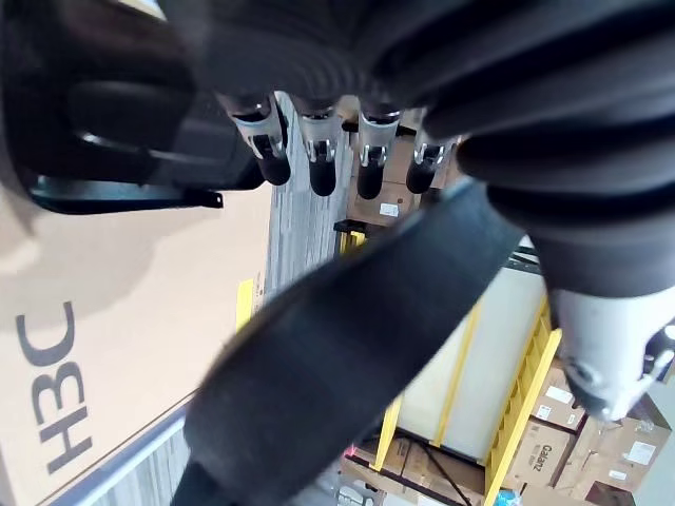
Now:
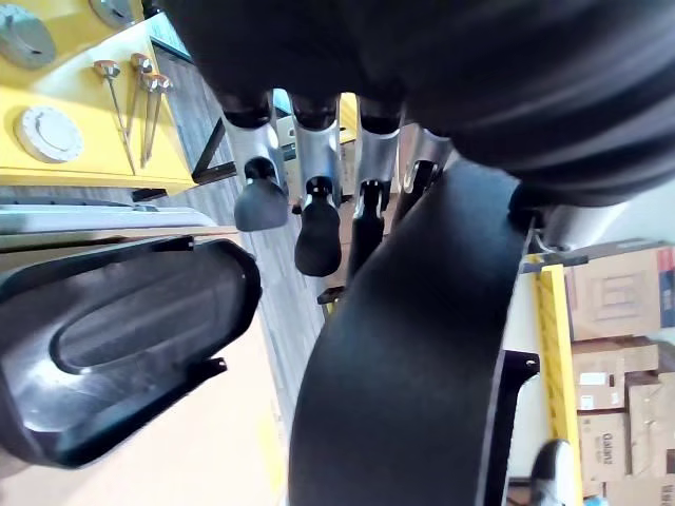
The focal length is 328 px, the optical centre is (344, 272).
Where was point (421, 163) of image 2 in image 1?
on the gripper
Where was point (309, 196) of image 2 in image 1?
moved
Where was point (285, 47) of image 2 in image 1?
on the gripper
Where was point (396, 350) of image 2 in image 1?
moved
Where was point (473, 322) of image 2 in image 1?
on the gripper
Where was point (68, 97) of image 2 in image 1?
out of view
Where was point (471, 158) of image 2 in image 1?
on the gripper
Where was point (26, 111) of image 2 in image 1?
out of view
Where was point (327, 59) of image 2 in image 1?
on the gripper
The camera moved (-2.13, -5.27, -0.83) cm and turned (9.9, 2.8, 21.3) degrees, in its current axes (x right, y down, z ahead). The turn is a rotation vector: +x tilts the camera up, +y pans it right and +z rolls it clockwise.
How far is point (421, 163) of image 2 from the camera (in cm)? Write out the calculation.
Same point in image 1: it moves with the camera, so can't triangulate
Estimated depth ≈ 11.9 cm
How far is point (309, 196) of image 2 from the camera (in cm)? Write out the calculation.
Same point in image 1: it moved, so can't triangulate
Estimated depth ≈ 13.1 cm
